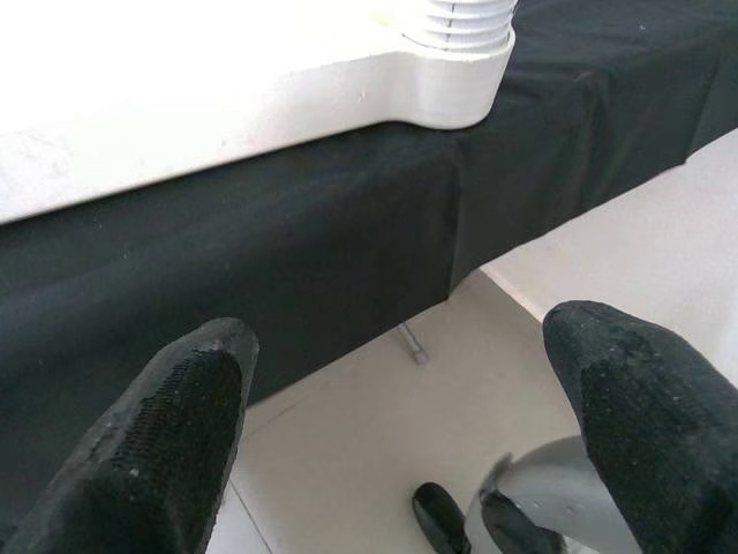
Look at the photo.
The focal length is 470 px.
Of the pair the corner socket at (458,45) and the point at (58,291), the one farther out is the corner socket at (458,45).
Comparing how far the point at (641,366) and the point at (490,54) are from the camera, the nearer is the point at (641,366).
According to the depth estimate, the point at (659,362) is 70 mm from the camera.
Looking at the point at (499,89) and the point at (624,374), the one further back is the point at (499,89).
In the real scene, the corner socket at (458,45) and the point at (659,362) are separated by 213 mm, point to point.
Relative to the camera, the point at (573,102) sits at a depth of 298 mm.
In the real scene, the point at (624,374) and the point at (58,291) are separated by 201 mm, point to point.
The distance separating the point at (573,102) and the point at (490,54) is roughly 90 mm.
